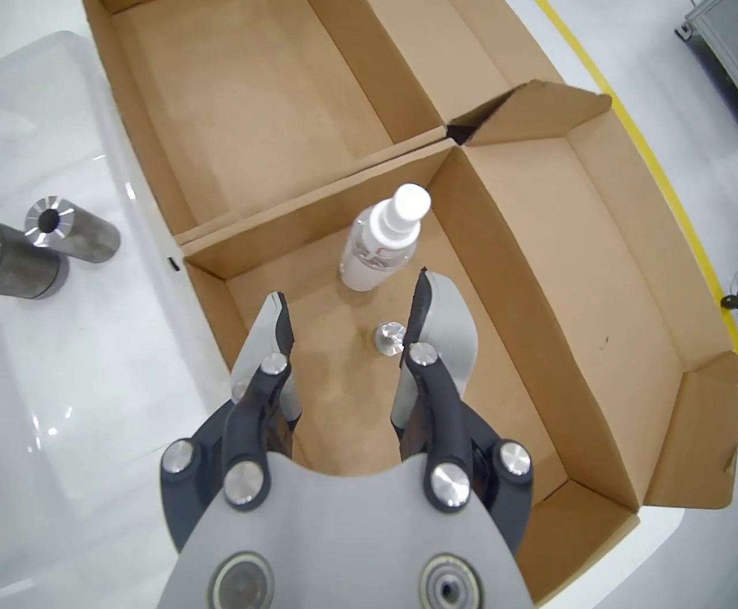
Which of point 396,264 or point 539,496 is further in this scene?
point 539,496

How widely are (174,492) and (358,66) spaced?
1.105ft

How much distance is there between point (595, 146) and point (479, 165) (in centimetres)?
20.9

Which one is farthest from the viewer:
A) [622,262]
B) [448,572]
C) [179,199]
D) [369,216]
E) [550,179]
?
[622,262]

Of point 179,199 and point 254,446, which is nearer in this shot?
point 254,446

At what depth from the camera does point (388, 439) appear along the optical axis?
9.14 inches

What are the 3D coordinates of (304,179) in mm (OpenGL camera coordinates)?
(-51, 105, -254)

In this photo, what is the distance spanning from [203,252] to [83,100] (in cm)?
24.1

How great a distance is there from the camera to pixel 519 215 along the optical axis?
0.680ft

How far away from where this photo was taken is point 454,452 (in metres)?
0.062

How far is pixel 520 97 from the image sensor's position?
0.183 metres

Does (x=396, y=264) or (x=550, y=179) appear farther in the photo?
(x=550, y=179)

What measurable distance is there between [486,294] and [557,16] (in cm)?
189.6

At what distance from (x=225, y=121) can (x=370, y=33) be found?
152 mm

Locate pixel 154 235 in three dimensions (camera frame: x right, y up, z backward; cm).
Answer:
(-11.4, 3.2, -15.1)

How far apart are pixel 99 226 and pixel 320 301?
183 mm

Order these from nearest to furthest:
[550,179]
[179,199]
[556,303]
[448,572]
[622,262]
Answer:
1. [448,572]
2. [556,303]
3. [179,199]
4. [550,179]
5. [622,262]

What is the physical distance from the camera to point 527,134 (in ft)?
0.786

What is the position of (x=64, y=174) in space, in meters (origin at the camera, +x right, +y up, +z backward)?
(-0.266, 0.108, -0.232)

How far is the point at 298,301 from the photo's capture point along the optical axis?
0.239 meters

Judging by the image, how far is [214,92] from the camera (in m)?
0.256

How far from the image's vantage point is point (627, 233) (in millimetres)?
290

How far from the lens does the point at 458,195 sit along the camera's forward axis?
0.228 m
